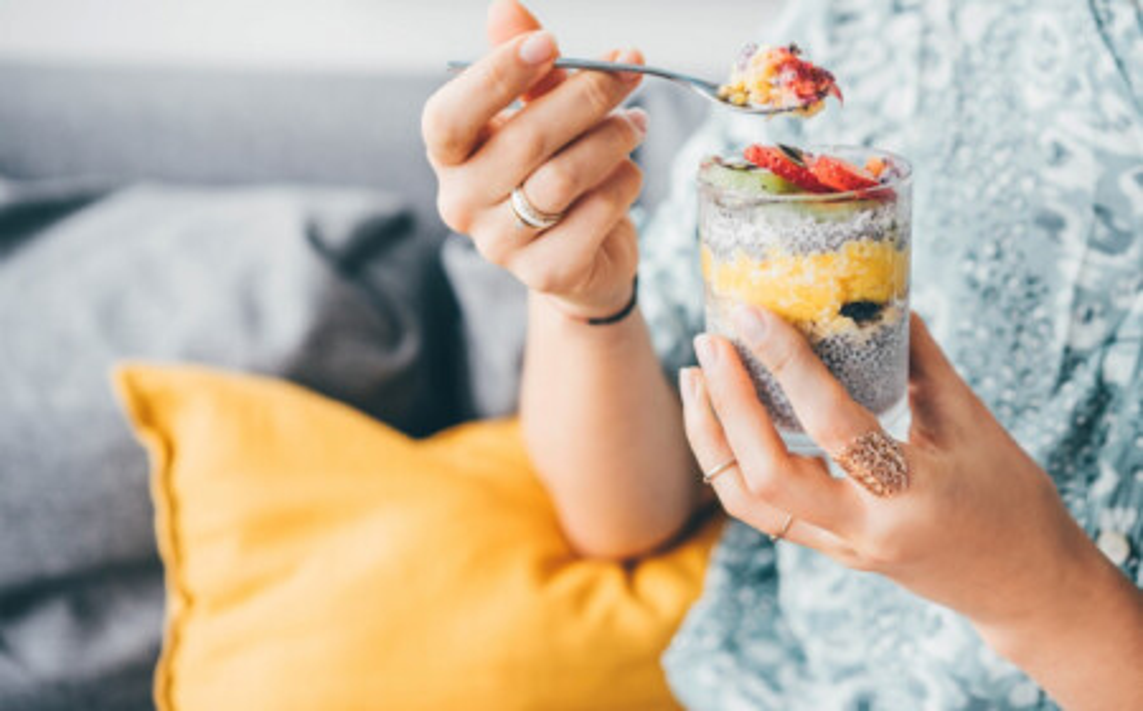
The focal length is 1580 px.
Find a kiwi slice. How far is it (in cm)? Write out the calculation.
Location: (748, 179)
Edges: (707, 171), (801, 191)
Apparent size = √((801 - 707)² + (191 - 171)²) = 96 px
Actual size ≈ 3.3 cm
Depth = focal length × actual size / apparent size = 1580 × 3.3 / 96 = 54.3 cm
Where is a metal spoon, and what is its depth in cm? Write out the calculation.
Location: (661, 74)
Edges: (450, 62), (801, 107)
Apparent size = √((801 - 450)² + (107 - 62)²) = 354 px
Actual size ≈ 13.4 cm
Depth = focal length × actual size / apparent size = 1580 × 13.4 / 354 = 59.8 cm
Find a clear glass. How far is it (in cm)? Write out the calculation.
Location: (819, 283)
Edges: (712, 158), (900, 435)
Apparent size = √((900 - 712)² + (435 - 158)²) = 335 px
Actual size ≈ 11.6 cm
Depth = focal length × actual size / apparent size = 1580 × 11.6 / 335 = 54.7 cm
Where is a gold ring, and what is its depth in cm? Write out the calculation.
Location: (875, 463)
Edges: (847, 445), (908, 483)
Apparent size = √((908 - 847)² + (483 - 445)²) = 72 px
Actual size ≈ 2.5 cm
Depth = focal length × actual size / apparent size = 1580 × 2.5 / 72 = 54.9 cm
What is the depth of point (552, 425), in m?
0.78
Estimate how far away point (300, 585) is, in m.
0.79
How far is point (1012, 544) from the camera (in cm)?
59.1
